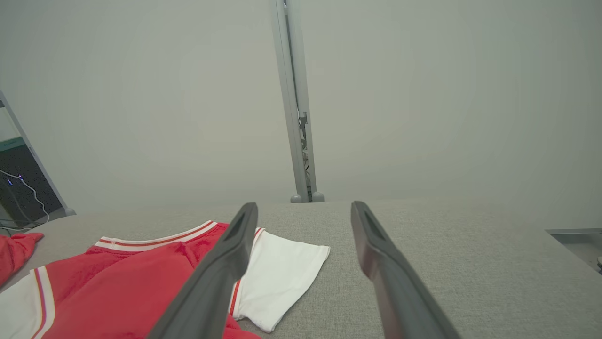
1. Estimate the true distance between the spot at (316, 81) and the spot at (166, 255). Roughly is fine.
54 cm
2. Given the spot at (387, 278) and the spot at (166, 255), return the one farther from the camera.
Looks like the spot at (166, 255).
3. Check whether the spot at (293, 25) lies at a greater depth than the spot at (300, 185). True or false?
false
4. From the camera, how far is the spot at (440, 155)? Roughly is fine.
Somewhere near 65 cm.
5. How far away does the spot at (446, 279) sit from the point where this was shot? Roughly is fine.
The spot at (446, 279) sits about 25 cm away.
